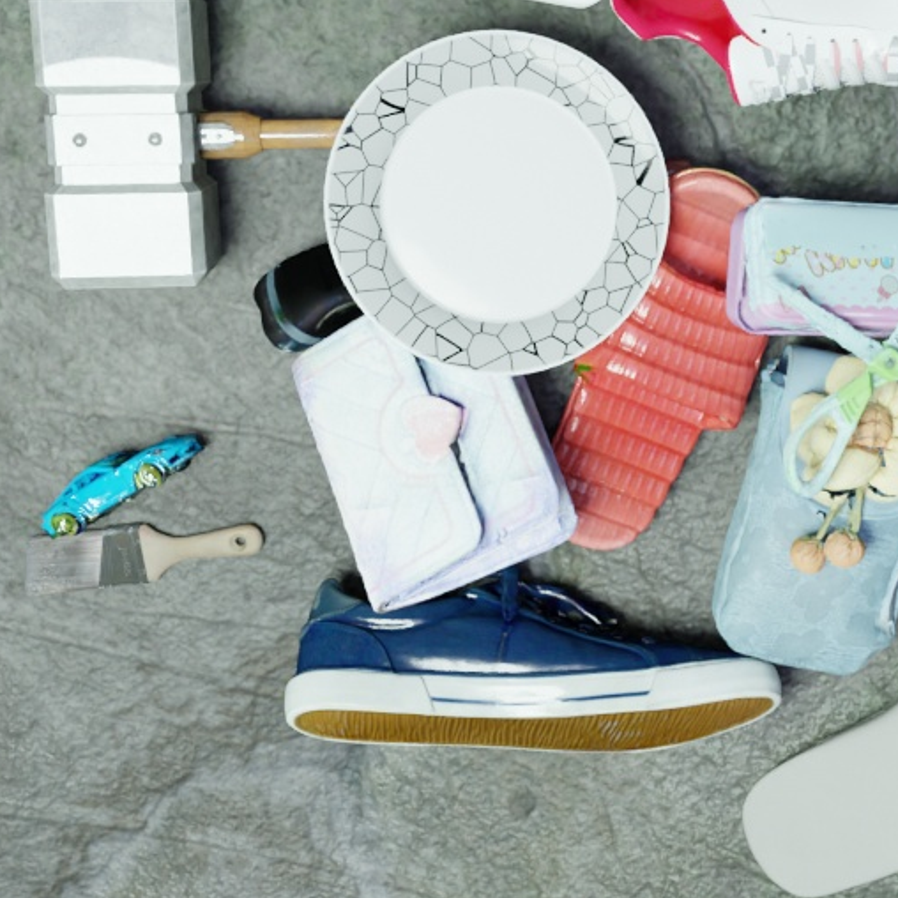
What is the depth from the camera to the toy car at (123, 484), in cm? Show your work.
Opposite edges: (41, 527), (199, 434)
Physical size parallel to the image plane ≈ 11.1 cm
Size in the image = sqrt((199 - 41)^2 + (527 - 434)^2) = 183 px
Focal length ≈ 1620 px
Depth = focal length * physical size / size in the image = 1620 * 11.1 / 183 = 98.3 cm
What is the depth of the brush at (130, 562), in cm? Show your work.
Opposite edges: (27, 565), (265, 538)
Physical size parallel to the image plane ≈ 14.8 cm
Size in the image = sqrt((265 - 27)^2 + (565 - 538)^2) = 240 px
Depth = focal length * physical size / size in the image = 1620 * 14.8 / 240 = 99.9 cm
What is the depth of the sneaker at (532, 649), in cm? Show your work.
Opposite edges: (296, 655), (778, 677)
Physical size parallel to the image plane ≈ 29.2 cm
Size in the image = sqrt((778 - 296)^2 + (677 - 655)^2) = 483 px
Depth = focal length * physical size / size in the image = 1620 * 29.2 / 483 = 97.9 cm
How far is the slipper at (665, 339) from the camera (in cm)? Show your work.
Opposite edges: (754, 189), (573, 544)
Physical size parallel to the image plane ≈ 23.1 cm
Size in the image = sqrt((754 - 573)^2 + (544 - 189)^2) = 398 px
Depth = focal length * physical size / size in the image = 1620 * 23.1 / 398 = 94.0 cm
